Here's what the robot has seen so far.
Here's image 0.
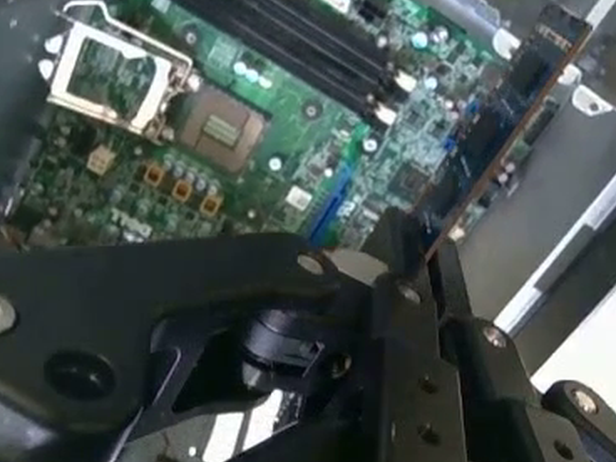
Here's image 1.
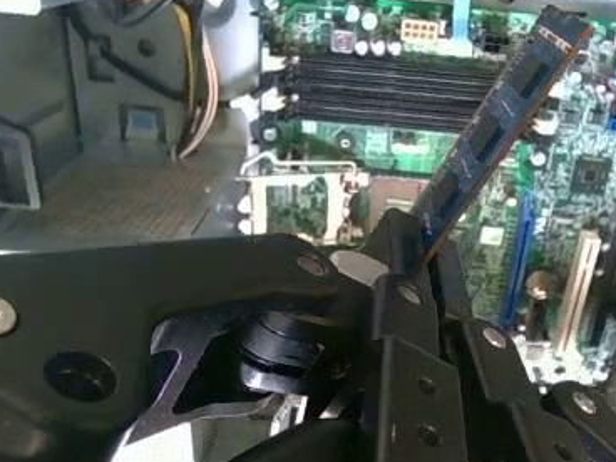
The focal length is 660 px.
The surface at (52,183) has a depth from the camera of thirty-five centimetres.
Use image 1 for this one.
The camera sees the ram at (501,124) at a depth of fourteen centimetres.
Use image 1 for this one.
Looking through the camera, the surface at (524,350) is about forty-three centimetres away.
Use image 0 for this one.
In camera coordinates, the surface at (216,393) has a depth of ten centimetres.
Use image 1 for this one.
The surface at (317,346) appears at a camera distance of eleven centimetres.
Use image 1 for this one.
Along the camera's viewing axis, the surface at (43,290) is eight centimetres out.
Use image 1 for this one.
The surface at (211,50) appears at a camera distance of thirty-nine centimetres.
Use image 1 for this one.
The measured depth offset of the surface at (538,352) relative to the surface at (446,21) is nine centimetres.
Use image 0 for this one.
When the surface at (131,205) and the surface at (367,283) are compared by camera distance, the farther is the surface at (131,205).
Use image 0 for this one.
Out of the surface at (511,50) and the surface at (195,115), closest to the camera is the surface at (511,50).
